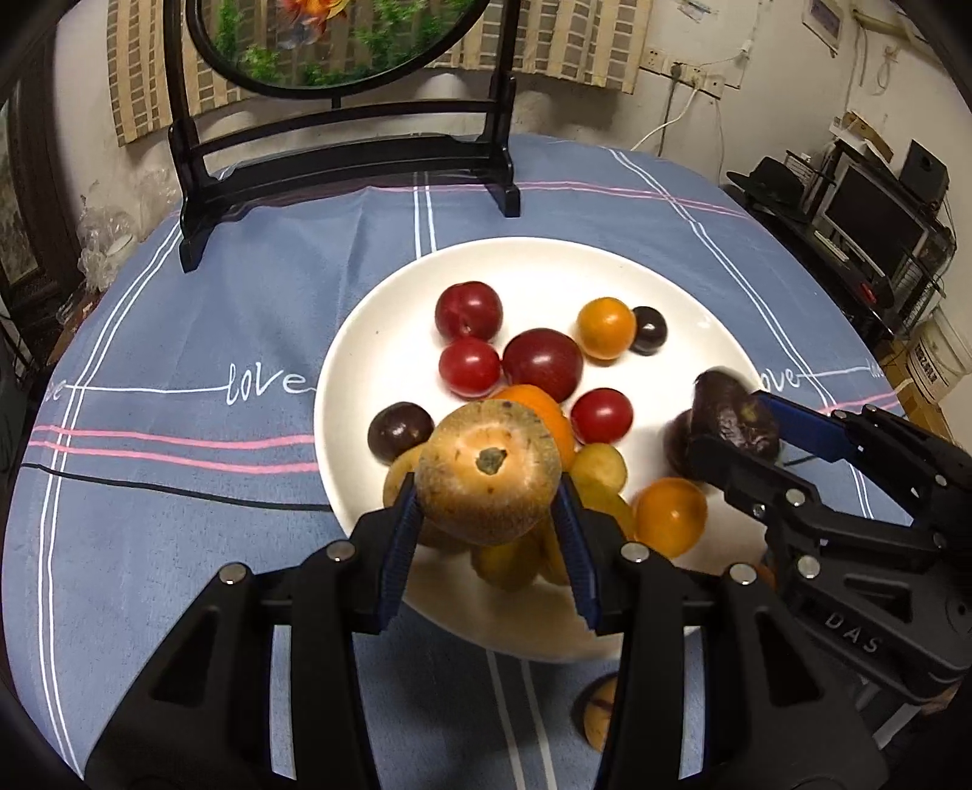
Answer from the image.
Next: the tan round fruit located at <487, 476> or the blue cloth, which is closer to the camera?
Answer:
The tan round fruit
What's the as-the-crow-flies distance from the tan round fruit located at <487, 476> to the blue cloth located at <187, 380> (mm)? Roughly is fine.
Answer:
About 218 millimetres
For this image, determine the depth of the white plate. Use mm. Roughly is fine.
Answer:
About 200 millimetres
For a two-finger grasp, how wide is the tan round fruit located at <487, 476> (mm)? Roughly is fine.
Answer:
About 41 millimetres
